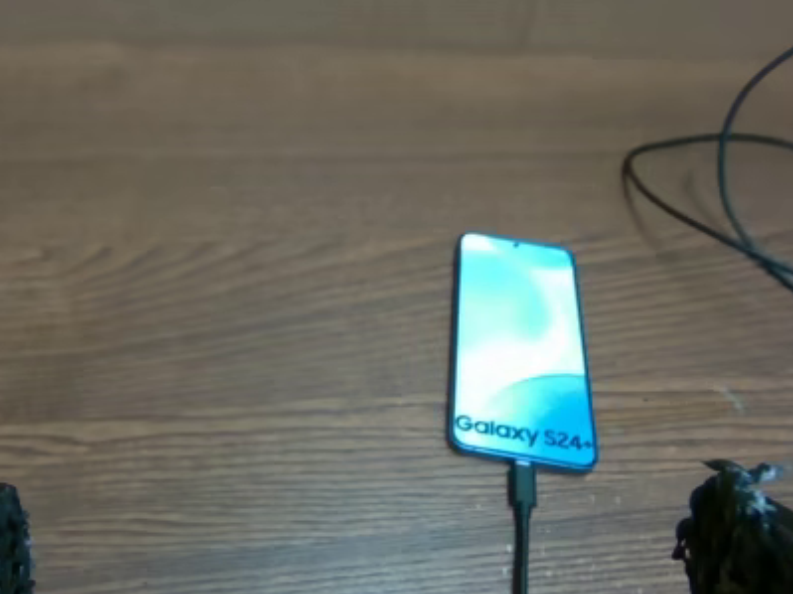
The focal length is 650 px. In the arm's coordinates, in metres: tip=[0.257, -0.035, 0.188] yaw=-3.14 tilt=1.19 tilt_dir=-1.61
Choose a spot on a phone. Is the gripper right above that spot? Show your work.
Phone: pixel (521, 408)
Going straight down, the gripper lands: below the image
Gap right in the image ≈ 0.117 m
Gap up in the image ≈ 0.143 m
Image right, in the arm's axes = (cos(yaw), sin(yaw)) = (cos(-3.14), sin(-3.14)) = (-1.000, -0.002)
Image up, in the arm's axes = (-sin(yaw), cos(yaw)) = (0.002, -1.000)
Move = gap right × image right + gap up × image up = 0.117 × (-1.000, -0.002) + 0.143 × (0.002, -1.000) = (-0.117, -0.143) m
New position = tip + move = (0.257, -0.035) + (-0.117, -0.143) = (0.140, -0.178) m
Length of the move = √((-0.117)² + (-0.143)²) = 0.185 m
Lined up (within 0.02 m)? 0.185 ≥ 0.02, so no
